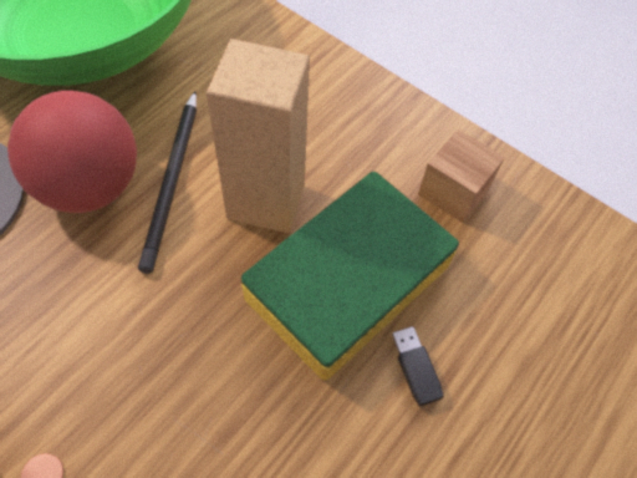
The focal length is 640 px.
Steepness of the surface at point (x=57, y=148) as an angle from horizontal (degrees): 35
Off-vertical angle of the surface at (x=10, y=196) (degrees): 90
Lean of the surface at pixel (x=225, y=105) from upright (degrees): 0
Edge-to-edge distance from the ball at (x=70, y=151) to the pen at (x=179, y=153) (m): 0.02
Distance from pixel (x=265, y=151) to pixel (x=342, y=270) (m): 0.07
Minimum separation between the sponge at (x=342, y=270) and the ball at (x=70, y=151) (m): 0.09
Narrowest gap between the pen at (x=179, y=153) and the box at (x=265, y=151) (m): 0.03
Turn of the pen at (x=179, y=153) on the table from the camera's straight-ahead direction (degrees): 2
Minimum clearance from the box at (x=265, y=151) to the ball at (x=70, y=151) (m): 0.05
